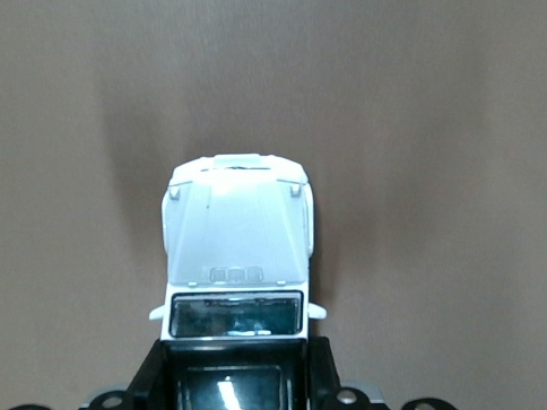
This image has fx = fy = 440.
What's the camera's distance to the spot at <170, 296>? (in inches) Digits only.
5.5

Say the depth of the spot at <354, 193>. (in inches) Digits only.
6.6

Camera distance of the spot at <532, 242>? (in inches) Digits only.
6.7

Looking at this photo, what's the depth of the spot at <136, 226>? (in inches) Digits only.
6.7

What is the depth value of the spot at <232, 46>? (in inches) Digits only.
6.2

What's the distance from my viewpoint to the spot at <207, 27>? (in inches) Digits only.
6.1

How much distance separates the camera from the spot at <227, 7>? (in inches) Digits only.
6.1

